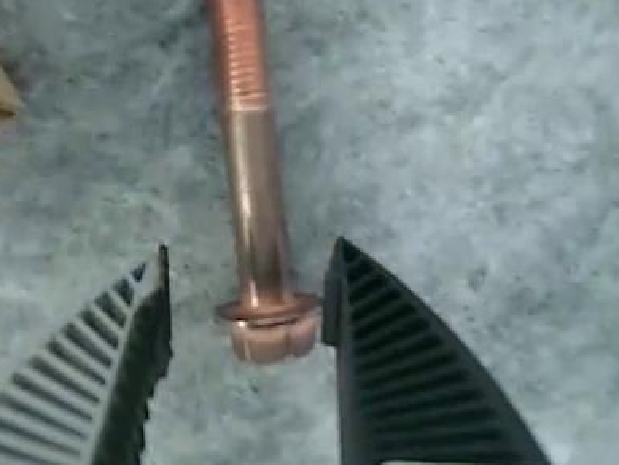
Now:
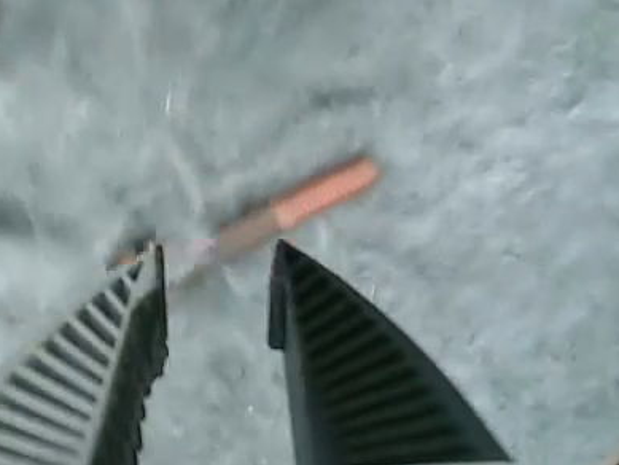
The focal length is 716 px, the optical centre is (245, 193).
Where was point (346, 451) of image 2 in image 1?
on the gripper
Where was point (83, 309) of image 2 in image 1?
on the gripper
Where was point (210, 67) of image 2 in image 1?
out of view
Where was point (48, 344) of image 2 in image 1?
on the gripper
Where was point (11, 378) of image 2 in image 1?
on the gripper
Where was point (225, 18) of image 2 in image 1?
out of view
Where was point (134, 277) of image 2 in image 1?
on the gripper
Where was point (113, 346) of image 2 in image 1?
on the gripper
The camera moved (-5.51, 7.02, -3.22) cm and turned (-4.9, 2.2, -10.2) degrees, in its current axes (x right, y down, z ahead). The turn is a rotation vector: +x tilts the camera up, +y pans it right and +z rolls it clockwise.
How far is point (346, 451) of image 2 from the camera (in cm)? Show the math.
In image 1: it moves with the camera, so can't triangulate
Depth ≈ 8.6 cm
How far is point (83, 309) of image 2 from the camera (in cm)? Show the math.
In image 1: it moves with the camera, so can't triangulate
Depth ≈ 11.0 cm
